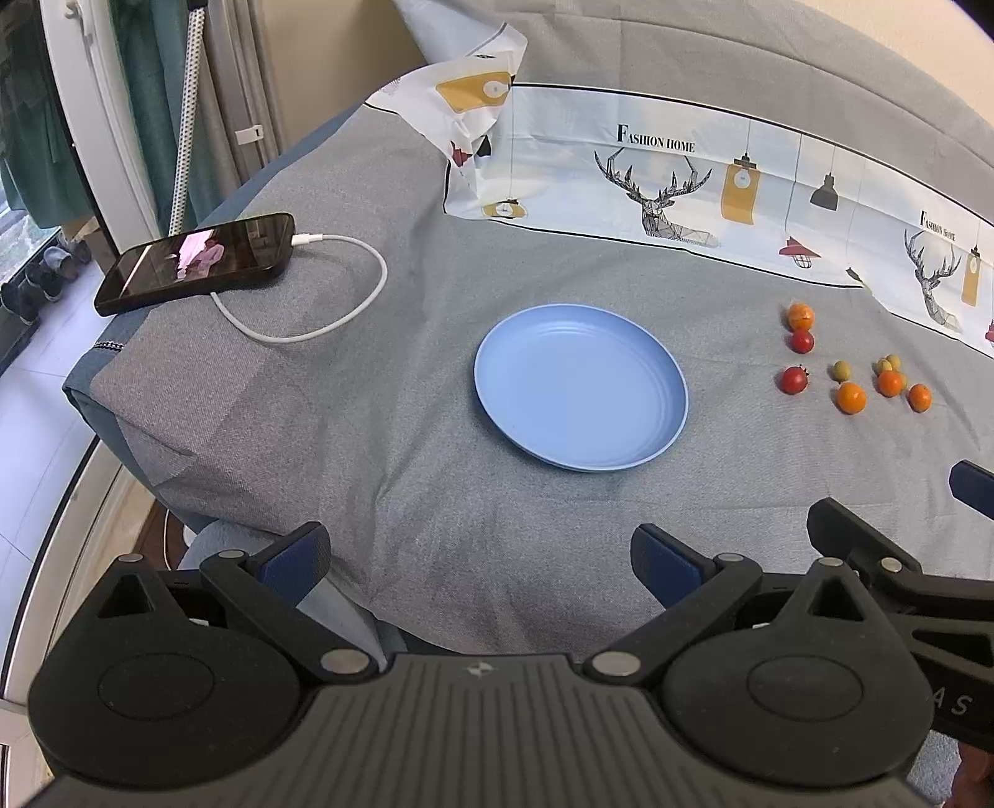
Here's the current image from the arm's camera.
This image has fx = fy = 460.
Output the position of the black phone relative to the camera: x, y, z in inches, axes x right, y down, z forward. (-6.6, -4.4, 10.8)
